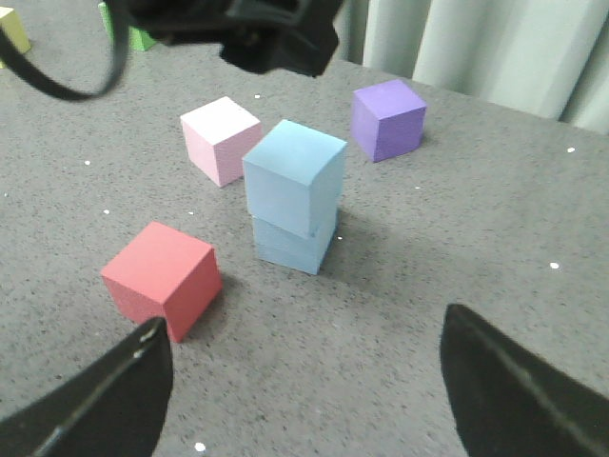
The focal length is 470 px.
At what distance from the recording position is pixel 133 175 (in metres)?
0.52

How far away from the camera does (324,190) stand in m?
0.36

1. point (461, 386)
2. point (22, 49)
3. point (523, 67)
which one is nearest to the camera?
point (461, 386)

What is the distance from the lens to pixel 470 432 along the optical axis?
9.8 centimetres

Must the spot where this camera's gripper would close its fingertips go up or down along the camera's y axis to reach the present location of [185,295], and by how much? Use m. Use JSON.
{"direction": "down", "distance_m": 0.028}

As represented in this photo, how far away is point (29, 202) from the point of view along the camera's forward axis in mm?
487

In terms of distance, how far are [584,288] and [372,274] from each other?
185 millimetres

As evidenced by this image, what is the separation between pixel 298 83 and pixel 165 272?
379mm

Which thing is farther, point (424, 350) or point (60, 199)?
point (60, 199)

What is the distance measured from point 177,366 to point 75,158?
295mm

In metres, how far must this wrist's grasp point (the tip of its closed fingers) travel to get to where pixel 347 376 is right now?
0.26

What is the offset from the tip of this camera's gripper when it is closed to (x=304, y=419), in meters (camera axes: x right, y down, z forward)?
(-0.001, 0.113, 0.222)

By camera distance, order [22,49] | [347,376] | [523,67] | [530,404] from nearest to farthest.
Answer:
[530,404], [347,376], [523,67], [22,49]

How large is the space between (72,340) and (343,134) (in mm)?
359

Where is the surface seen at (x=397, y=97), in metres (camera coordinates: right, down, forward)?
(0.104, -0.131, 0.513)

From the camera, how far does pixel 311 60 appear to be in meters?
0.22

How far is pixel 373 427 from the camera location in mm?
334

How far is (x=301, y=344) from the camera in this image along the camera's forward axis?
1.241 feet

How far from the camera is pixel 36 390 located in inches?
13.90

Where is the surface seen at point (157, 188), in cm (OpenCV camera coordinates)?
(-15.4, -3.2, 50.3)

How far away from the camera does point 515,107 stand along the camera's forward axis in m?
0.61

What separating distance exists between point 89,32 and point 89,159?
31.6cm

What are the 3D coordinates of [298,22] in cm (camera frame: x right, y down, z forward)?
(-0.1, -6.8, 16.3)

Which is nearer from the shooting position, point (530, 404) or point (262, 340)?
point (530, 404)

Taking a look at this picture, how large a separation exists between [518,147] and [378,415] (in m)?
0.36

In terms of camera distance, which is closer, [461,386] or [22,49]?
[461,386]

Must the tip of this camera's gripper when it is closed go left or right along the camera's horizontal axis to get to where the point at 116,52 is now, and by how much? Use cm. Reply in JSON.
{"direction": "left", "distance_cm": 6.2}
